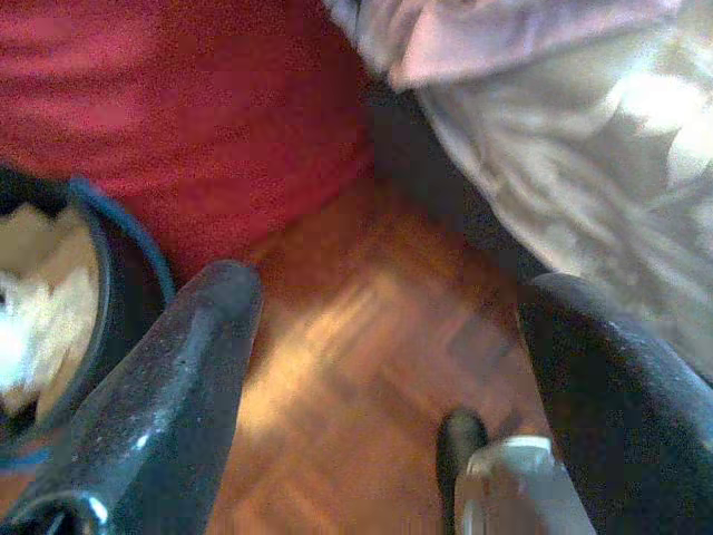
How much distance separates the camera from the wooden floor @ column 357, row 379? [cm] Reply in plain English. The depth of the wooden floor @ column 357, row 379 is 66 centimeters.
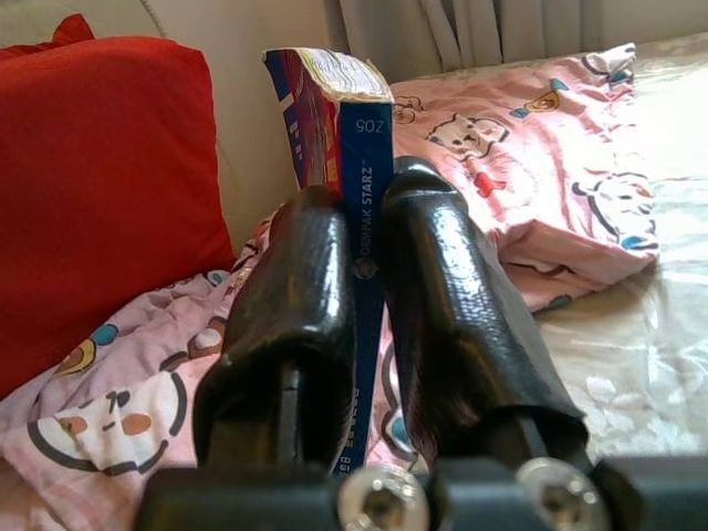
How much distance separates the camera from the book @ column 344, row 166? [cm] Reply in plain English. The depth of the book @ column 344, row 166 is 8 centimeters.
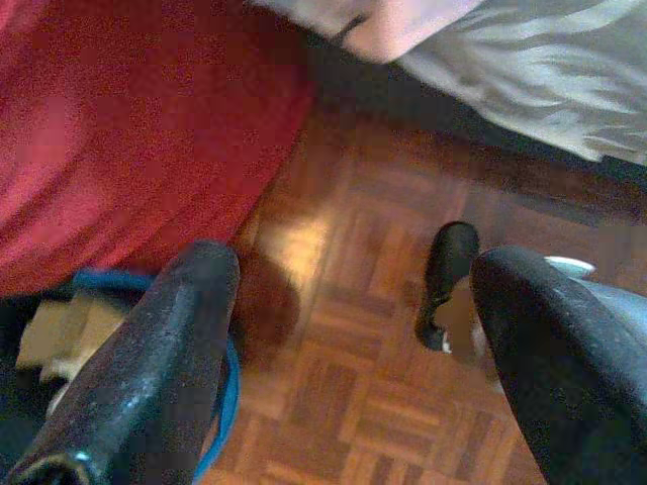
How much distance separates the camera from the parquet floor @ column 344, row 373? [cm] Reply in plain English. The depth of the parquet floor @ column 344, row 373 is 67 centimeters.
